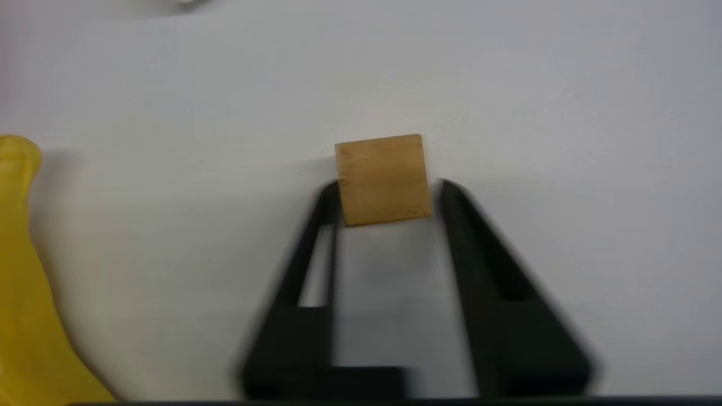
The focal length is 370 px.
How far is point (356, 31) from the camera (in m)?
0.145
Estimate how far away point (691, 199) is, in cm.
14.2
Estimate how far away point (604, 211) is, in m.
0.143
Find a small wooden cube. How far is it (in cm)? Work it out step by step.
Pixel: (382, 167)
Opposite edges: (339, 185), (426, 174)
Span in pixels = sqrt((426 - 339)^2 + (185 - 174)^2) = 88 px
True span ≈ 2.8 cm
Depth = focal length * true span / span in pixels = 370 * 2.8 / 88 = 11.8 cm
